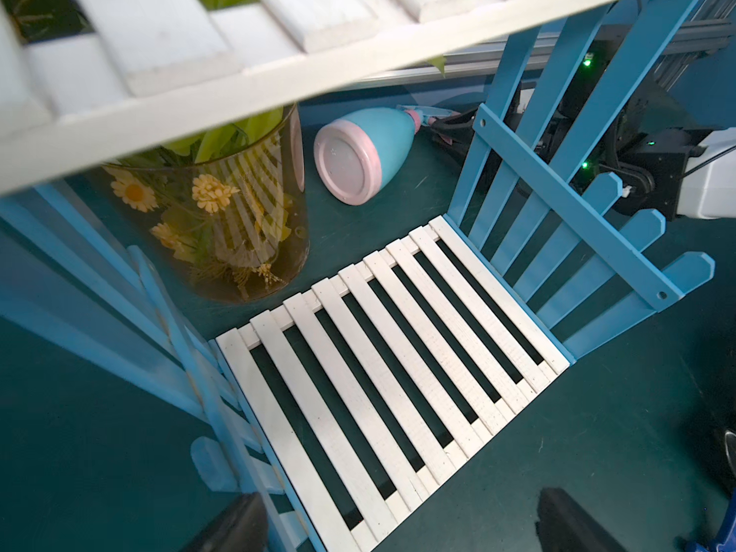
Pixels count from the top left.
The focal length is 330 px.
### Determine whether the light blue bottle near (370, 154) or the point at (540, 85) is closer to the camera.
point at (540, 85)

